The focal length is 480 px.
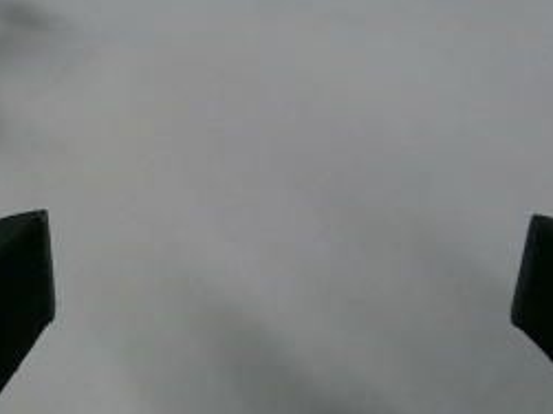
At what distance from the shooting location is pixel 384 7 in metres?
0.26

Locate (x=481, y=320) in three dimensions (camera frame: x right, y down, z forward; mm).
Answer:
(63, 35, 156)

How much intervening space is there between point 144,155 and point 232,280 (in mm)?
86

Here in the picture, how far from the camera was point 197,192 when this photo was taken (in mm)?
208

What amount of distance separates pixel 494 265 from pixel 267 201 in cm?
8.5

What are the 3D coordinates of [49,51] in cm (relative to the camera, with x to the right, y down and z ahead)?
(-15.2, -10.4, 30.4)

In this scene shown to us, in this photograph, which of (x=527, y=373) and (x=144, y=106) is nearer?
(x=527, y=373)

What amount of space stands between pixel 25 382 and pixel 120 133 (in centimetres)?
12.5

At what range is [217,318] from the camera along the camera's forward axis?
173 mm

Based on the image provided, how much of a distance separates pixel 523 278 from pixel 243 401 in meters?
0.10

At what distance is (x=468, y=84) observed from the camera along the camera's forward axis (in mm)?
213

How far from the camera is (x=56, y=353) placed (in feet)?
0.58

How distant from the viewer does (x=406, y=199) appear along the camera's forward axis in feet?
0.61

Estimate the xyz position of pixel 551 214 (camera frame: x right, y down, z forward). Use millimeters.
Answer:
(93, 2, 171)

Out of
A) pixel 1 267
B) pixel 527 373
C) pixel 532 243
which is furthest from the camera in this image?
pixel 527 373

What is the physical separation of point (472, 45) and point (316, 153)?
0.09 metres

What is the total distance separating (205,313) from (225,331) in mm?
11

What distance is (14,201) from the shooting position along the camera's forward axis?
228 millimetres

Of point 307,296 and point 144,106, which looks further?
point 144,106

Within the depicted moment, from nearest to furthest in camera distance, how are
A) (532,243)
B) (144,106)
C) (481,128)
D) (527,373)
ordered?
(532,243), (527,373), (481,128), (144,106)

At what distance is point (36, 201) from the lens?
0.738ft

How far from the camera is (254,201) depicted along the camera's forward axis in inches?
7.85

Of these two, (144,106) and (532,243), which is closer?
(532,243)
